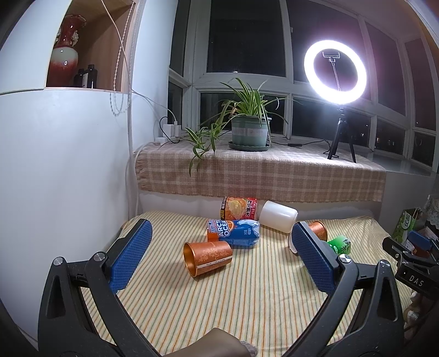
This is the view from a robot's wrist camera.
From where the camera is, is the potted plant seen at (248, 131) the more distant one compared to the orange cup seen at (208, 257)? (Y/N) Y
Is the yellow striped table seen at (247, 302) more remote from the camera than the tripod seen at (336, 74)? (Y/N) N
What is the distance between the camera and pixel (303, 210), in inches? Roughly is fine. Approximately 19 in
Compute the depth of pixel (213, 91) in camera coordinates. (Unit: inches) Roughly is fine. Approximately 43 in
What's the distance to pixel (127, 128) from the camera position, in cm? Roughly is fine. Approximately 46 cm
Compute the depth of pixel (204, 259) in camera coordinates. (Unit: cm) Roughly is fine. Approximately 28 cm
